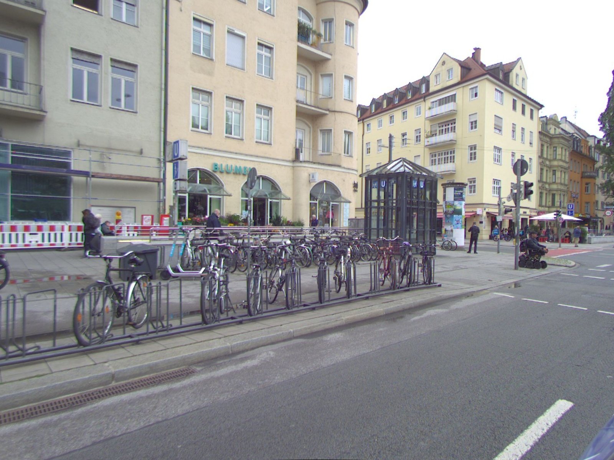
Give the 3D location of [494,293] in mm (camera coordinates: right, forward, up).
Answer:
(4262, 8539, -1379)

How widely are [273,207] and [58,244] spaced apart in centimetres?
1184

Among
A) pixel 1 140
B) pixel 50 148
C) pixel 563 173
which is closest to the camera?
pixel 1 140

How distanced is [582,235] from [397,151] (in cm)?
2674

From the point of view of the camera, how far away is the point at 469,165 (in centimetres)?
4314

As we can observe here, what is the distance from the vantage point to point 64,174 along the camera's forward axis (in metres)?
16.6

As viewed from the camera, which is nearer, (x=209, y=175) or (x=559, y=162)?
(x=209, y=175)

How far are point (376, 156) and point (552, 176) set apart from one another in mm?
25713

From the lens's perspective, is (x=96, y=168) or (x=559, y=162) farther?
(x=559, y=162)

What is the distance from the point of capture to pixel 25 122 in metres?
16.0

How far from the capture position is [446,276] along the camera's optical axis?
10.8 meters

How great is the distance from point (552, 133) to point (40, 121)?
59.8 meters

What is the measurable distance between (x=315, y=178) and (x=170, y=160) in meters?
10.4

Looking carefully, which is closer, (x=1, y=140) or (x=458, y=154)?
(x=1, y=140)

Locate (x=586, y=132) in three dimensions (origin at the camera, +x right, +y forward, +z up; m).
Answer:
(53.34, 70.65, 17.89)

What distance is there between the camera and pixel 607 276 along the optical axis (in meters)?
11.7

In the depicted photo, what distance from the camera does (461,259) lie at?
1577 centimetres

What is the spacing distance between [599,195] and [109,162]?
83.9m

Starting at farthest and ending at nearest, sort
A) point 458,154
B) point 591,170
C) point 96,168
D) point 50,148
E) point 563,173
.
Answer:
point 591,170 → point 563,173 → point 458,154 → point 96,168 → point 50,148

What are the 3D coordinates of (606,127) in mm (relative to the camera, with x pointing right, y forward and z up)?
(45013, 55553, 14875)

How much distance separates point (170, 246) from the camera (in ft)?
37.8

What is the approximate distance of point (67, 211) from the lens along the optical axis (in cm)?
1681

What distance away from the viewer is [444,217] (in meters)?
23.9
